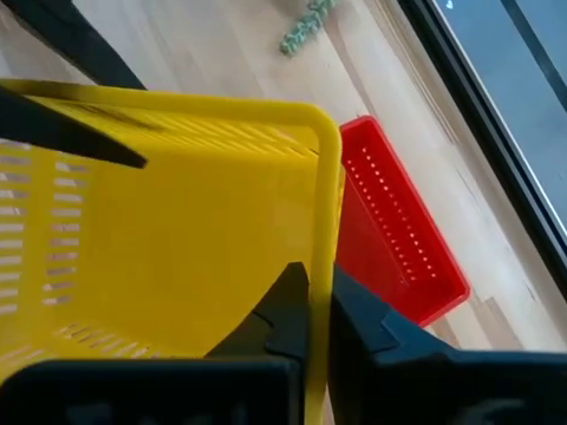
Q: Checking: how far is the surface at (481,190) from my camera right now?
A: The surface at (481,190) is at a depth of 38.7 centimetres.
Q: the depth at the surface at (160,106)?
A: From where the picture was taken, the surface at (160,106) is about 9.5 centimetres away.
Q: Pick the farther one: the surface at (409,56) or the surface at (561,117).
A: Between the surface at (561,117) and the surface at (409,56), the one that lies farther from the camera is the surface at (561,117).
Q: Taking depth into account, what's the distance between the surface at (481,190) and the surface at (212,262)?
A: The vector from the surface at (481,190) to the surface at (212,262) has a length of 31.7 centimetres.
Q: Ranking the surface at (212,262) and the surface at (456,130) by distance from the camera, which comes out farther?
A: Comparing the surface at (212,262) with the surface at (456,130), the object at greater depth is the surface at (456,130).
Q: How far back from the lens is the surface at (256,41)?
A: The distance from the camera to the surface at (256,41) is 36.0 centimetres.
